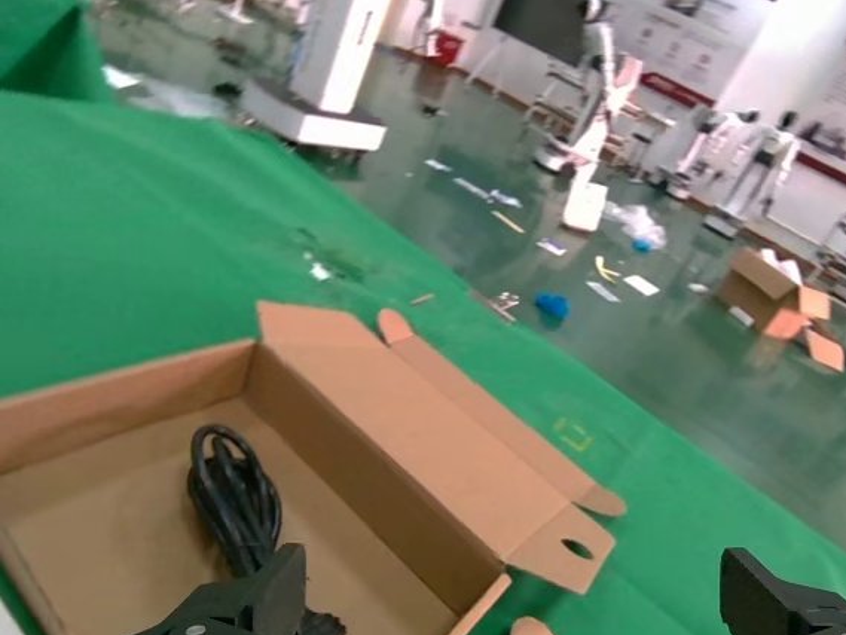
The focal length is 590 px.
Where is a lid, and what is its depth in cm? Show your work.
Position in the image: (521, 516)
Edges: (267, 303), (592, 578)
Span in the image = √((592 − 267)² + (578 − 303)²) = 426 px
True span ≈ 32.1 cm
Distance = focal length × true span ÷ span in the image = 590 × 32.1 ÷ 426 = 44.5 cm
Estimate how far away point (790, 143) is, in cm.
588.3
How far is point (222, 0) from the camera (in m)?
5.149
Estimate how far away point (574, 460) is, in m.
0.559
